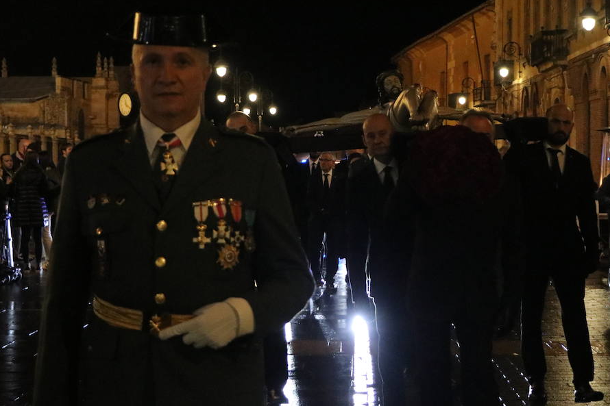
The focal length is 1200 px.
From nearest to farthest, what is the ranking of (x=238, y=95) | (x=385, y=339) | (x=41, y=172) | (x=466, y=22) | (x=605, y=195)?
1. (x=385, y=339)
2. (x=605, y=195)
3. (x=41, y=172)
4. (x=238, y=95)
5. (x=466, y=22)

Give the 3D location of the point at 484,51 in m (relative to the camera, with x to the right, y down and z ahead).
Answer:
(8.69, -7.35, 57.61)

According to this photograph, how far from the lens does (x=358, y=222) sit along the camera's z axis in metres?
7.94

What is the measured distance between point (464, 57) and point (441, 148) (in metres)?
56.2

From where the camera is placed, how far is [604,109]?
3182 cm

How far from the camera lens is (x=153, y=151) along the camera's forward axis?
3.34m

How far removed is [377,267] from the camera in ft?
23.7

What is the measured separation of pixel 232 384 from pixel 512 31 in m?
46.8

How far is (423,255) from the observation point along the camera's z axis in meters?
6.32

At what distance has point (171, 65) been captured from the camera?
3372 mm

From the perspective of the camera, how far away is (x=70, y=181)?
339cm

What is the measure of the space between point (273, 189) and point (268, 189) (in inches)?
0.7

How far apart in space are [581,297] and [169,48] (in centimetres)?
523

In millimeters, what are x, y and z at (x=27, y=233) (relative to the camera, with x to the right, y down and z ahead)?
(-4392, 477, 19238)

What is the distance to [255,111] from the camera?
57.8 metres

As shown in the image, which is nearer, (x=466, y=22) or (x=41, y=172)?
(x=41, y=172)

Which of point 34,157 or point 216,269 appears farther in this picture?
point 34,157

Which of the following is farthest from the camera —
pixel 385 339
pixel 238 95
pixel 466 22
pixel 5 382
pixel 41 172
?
pixel 466 22

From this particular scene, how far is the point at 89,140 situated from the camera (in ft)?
11.2

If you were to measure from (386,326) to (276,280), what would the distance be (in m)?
4.04

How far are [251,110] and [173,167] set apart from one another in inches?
2165

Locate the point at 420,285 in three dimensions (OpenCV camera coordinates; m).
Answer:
(0.61, 0.43, 6.29)

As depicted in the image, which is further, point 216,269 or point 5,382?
point 5,382
